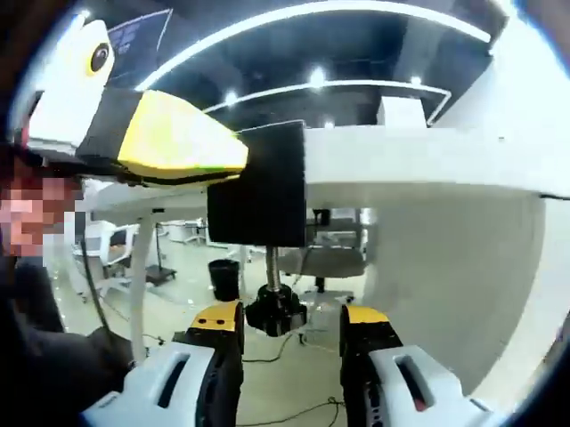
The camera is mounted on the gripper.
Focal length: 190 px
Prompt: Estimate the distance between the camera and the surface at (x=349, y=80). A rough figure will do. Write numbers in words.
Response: Two hundred sixty-five centimetres

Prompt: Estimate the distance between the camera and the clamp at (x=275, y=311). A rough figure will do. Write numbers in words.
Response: Nine centimetres

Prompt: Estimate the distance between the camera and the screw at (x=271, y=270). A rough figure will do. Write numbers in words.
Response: Ten centimetres

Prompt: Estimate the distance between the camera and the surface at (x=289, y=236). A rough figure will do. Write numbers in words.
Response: Seven centimetres

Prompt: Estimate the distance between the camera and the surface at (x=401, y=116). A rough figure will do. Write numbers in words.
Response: Two hundred eighty-two centimetres

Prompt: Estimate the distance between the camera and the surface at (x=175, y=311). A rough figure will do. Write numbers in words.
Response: One hundred two centimetres

